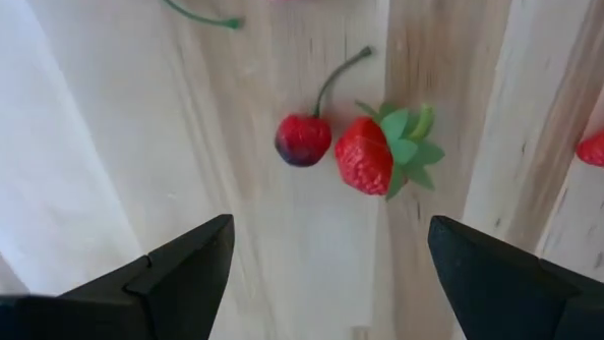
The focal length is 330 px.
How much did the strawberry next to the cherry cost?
The photo doesn't show what it cost, so I can't tell.
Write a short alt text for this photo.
A robot gripper hovers over a cherry and a strawberry lying on a pale wood-grain surface.
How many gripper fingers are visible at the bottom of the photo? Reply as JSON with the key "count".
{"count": 2}
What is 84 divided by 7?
It's 12.
Report the point-to-point distance between the dark red cherry located at (304, 139) and the red strawberry located at (368, 156).
Somewhere around 1.1 in.
What's the distance from my viewpoint to the red strawberry located at (368, 156)?
I'd estimate 5.0 in.
